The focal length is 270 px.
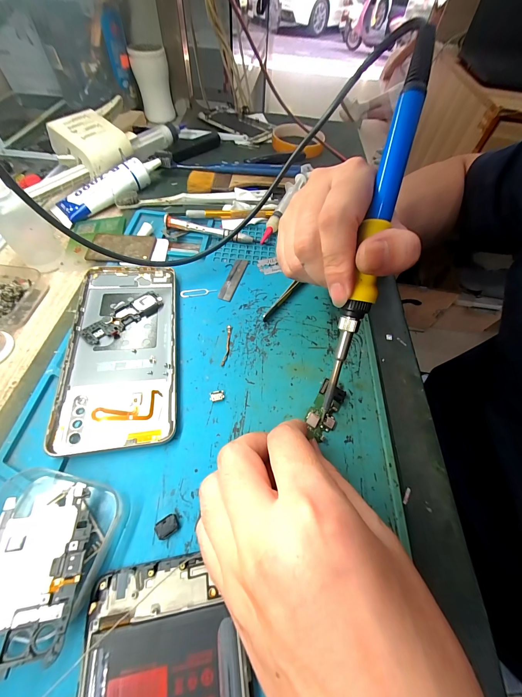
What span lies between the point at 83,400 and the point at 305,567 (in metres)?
0.169

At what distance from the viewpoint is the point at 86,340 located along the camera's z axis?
20.3 centimetres

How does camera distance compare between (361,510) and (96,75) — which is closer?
(361,510)

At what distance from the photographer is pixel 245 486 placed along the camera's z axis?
0.116 metres

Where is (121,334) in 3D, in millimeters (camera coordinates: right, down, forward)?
(-112, -12, 214)

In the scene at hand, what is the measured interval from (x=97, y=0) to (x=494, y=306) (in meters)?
1.357

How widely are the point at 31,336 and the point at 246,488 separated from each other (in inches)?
8.70

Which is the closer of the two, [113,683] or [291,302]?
[113,683]

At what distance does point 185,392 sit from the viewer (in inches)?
7.65

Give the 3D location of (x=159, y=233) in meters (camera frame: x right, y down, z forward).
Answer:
(-0.109, -0.123, 0.285)

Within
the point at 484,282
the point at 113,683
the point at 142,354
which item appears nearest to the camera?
the point at 113,683

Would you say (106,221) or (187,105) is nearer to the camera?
(106,221)

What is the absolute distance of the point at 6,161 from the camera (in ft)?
1.103

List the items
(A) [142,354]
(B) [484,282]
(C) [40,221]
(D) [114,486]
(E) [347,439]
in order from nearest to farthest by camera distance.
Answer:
1. (D) [114,486]
2. (E) [347,439]
3. (A) [142,354]
4. (C) [40,221]
5. (B) [484,282]

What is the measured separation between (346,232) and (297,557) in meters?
0.145

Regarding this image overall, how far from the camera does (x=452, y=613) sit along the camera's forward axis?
134 mm

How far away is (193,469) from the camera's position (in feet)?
0.551

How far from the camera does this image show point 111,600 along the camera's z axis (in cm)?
13.1

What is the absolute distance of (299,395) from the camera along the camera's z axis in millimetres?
198

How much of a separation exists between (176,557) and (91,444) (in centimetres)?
8.5

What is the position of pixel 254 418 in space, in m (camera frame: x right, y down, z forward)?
(-0.004, 0.049, 0.188)

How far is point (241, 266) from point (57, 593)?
0.254 metres

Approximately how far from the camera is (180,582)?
0.445ft
